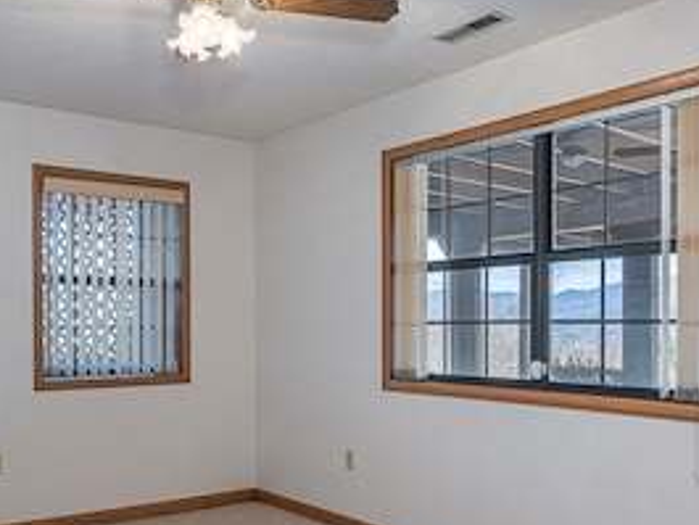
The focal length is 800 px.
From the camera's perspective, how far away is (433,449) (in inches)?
162

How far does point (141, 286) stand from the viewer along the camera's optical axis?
5093 mm

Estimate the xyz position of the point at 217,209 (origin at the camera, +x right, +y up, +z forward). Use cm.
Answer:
(-89, 33, 542)

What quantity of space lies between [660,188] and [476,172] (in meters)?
1.09

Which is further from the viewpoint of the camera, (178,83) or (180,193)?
(180,193)

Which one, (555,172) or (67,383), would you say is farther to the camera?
(67,383)

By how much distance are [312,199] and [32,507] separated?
2.50 m

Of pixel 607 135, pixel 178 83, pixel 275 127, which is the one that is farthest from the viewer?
pixel 275 127

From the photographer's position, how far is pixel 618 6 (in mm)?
3361

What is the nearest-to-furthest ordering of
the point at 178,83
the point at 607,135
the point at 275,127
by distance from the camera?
the point at 607,135, the point at 178,83, the point at 275,127

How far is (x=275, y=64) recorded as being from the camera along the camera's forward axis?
3.97m

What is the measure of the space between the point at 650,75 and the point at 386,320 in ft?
6.03

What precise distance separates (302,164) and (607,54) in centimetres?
220

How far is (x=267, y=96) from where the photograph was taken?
14.8ft

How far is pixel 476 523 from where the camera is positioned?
385cm

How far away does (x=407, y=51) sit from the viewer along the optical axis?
3832mm

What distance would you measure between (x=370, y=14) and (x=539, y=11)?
1.09 m

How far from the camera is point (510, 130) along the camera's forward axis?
12.7ft

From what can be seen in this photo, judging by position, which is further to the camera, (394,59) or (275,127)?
(275,127)

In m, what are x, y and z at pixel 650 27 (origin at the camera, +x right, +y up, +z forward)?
(1.19, 0.91, 3.34)

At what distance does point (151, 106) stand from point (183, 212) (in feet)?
2.64

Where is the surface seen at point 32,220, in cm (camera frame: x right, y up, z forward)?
(-184, 23, 465)

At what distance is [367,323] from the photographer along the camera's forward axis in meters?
4.59
